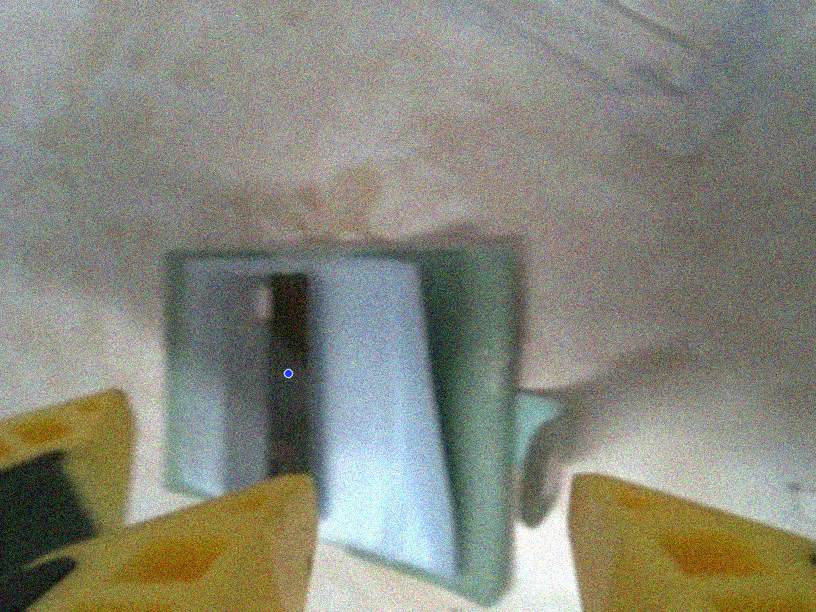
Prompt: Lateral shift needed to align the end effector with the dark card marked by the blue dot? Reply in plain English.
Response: 2.1 in to the left or so.

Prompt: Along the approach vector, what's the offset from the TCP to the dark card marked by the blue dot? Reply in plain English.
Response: Approximately 3.6 in.

